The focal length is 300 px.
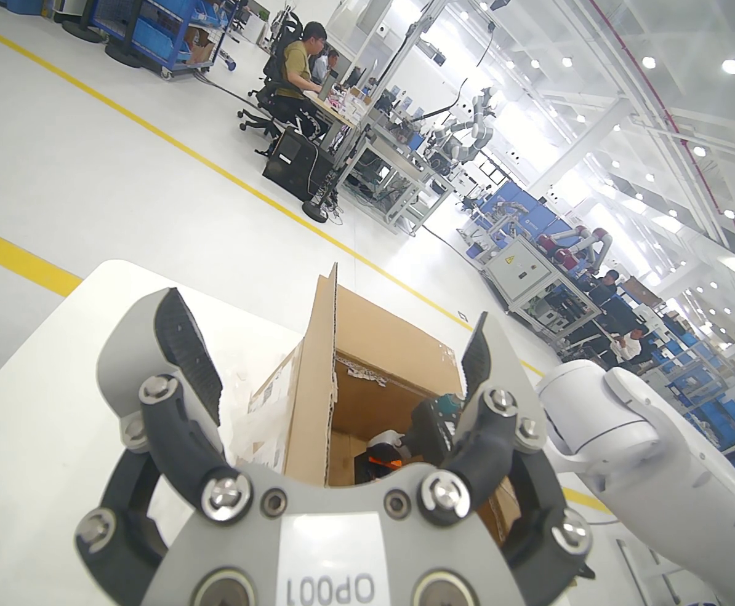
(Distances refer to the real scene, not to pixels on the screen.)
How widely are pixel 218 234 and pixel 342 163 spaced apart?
2166mm

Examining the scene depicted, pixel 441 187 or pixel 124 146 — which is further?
pixel 441 187

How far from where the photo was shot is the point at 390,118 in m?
3.92

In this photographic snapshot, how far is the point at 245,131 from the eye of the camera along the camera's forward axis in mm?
2889

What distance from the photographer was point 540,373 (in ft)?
12.05

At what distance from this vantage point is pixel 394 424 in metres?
0.48

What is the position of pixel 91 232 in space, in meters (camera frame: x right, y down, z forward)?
(-1.138, -0.289, 1.076)

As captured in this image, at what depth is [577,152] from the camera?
5.94m

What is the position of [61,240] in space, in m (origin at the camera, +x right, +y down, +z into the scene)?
(-1.152, -0.233, 0.958)

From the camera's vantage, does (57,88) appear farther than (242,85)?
No

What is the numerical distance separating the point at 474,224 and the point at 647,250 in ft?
13.13

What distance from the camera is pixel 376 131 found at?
3.34 metres

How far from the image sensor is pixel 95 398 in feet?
1.00

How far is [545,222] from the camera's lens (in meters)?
5.90

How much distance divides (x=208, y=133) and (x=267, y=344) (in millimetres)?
2628

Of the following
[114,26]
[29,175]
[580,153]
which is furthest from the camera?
[580,153]

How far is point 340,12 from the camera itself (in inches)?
201.03

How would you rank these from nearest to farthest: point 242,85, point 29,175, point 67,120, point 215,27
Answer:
point 29,175 → point 67,120 → point 215,27 → point 242,85

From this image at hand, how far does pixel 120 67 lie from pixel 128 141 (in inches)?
50.09

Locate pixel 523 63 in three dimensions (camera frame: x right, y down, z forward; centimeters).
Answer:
(318.9, -485.0, 585.1)

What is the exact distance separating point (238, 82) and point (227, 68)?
486 mm

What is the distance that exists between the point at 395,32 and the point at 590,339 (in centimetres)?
617.1

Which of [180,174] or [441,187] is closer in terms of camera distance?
[180,174]
